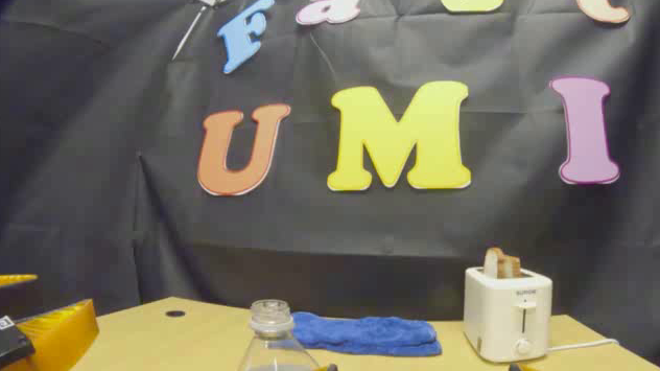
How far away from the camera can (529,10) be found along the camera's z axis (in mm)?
774

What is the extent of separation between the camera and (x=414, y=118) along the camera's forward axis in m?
0.858

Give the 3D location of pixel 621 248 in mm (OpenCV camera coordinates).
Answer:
(658, 135, 567)

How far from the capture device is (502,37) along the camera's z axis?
812 mm

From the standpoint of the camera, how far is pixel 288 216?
0.917 metres

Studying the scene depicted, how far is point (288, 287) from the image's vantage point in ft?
2.883

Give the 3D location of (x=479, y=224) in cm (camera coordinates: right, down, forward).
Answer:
(34.6, 9.5, 74.0)

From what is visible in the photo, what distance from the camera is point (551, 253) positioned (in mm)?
659

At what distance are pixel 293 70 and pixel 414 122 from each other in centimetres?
44.2

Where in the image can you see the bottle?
[273, 352]

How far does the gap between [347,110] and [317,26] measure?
403 millimetres

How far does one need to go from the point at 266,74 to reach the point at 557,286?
1.094 meters

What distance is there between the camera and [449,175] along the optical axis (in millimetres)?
795

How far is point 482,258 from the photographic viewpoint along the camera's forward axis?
2.365 feet

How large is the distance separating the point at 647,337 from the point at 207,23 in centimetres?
199.6

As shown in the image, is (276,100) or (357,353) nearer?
(357,353)

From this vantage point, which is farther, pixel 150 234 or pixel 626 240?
pixel 150 234

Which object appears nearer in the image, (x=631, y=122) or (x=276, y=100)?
(x=631, y=122)
